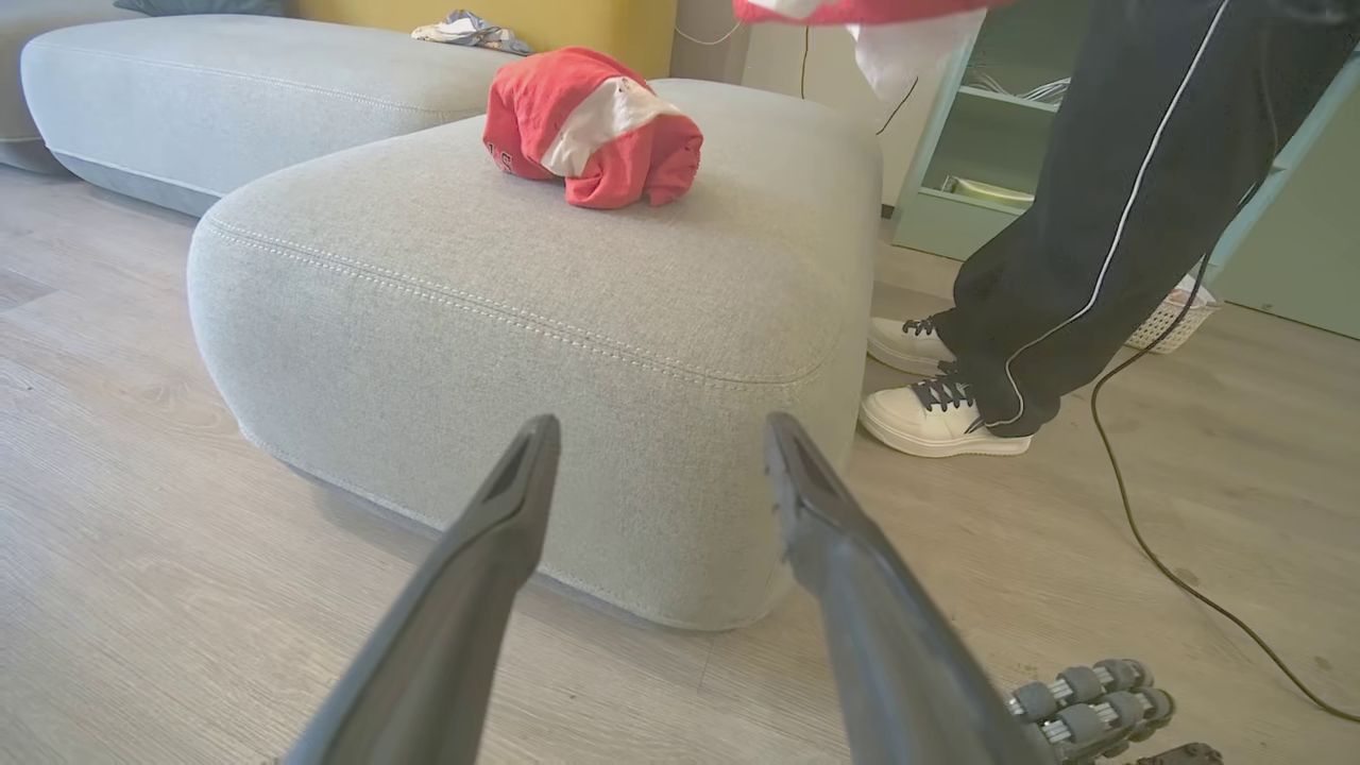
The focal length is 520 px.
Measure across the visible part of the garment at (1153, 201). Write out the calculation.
Physical size: about 20.2 cm
Opposite edges: (1051, 130), (1213, 243)
Size in the image = sqrt((1213 - 1051)^2 + (243 - 130)^2) = 198 px
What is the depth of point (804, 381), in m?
0.333
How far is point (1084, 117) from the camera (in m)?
0.538
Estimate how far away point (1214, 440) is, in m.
0.933
